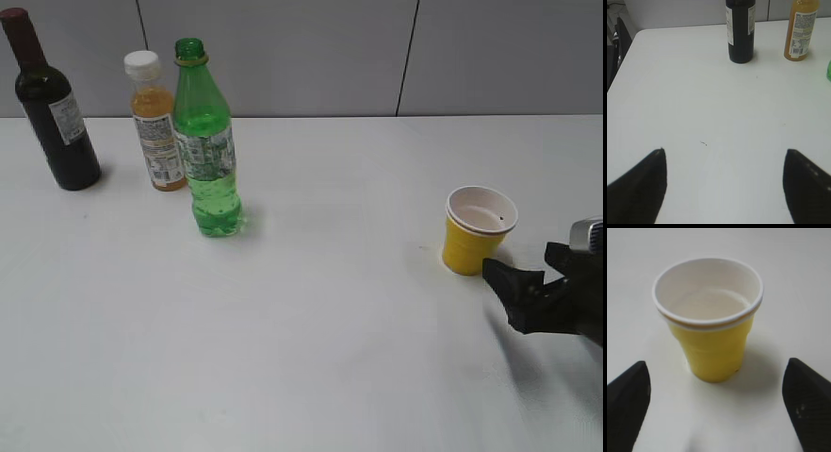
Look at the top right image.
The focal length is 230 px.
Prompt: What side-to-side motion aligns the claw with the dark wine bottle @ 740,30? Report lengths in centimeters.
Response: Right 3.8 cm

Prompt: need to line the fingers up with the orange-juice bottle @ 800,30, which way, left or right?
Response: Right

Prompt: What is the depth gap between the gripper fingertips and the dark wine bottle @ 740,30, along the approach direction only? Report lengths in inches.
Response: ~15.6 in

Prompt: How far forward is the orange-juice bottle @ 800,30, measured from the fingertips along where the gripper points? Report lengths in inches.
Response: ~15.0 in

